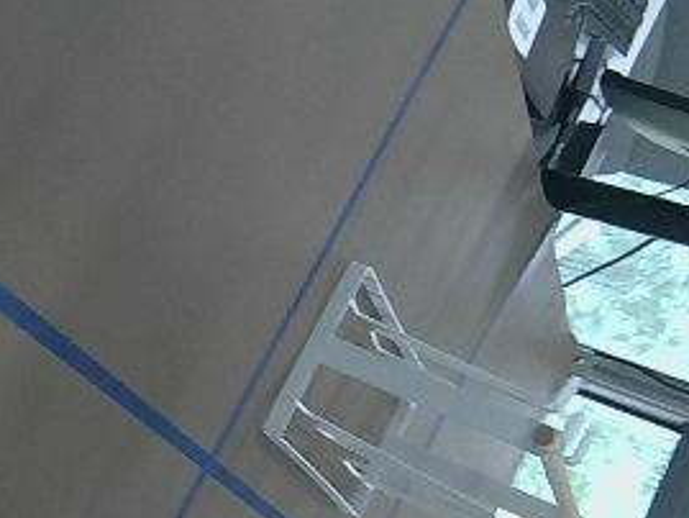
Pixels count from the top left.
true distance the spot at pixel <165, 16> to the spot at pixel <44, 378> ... 172 millimetres.
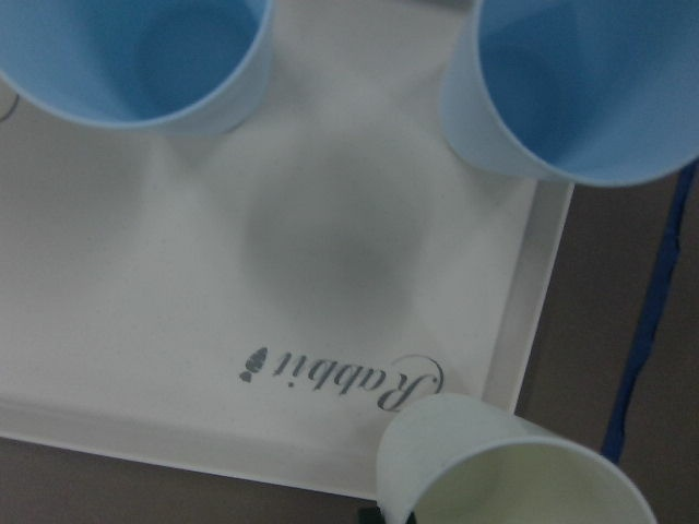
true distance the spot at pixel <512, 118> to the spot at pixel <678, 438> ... 168 millimetres.
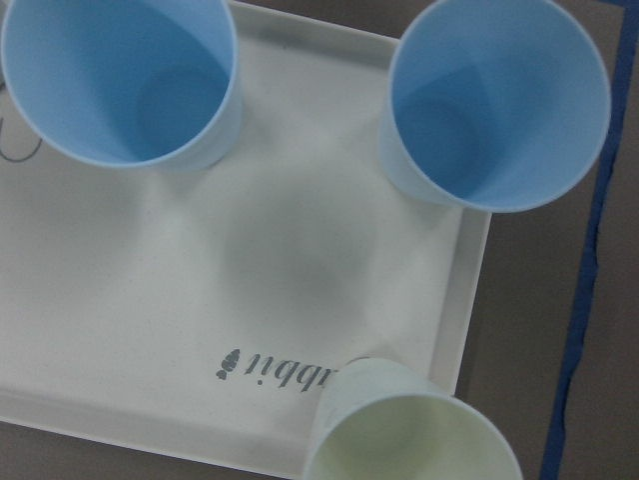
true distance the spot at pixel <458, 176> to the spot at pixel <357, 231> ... 57 millimetres.
